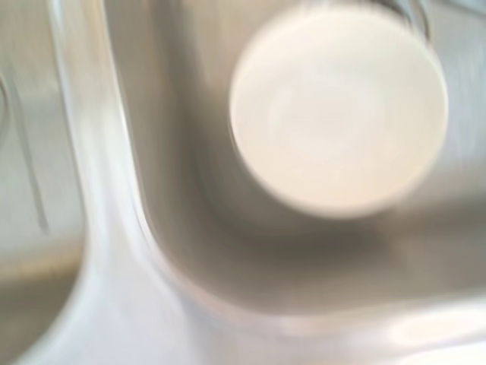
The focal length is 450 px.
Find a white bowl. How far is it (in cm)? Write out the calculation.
Pixel: (337, 113)
Edge pixels: (230, 111), (447, 111)
Size in the image = 447 - 230 = 217 px
True size: about 15.7 cm
Distance = focal length * true size / size in the image = 450 * 15.7 / 217 = 32.6 cm
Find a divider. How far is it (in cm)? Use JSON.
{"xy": [105, 228], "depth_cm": 22.5}
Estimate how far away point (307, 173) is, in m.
0.338
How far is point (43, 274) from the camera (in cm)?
44.4
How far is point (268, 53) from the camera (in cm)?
32.0
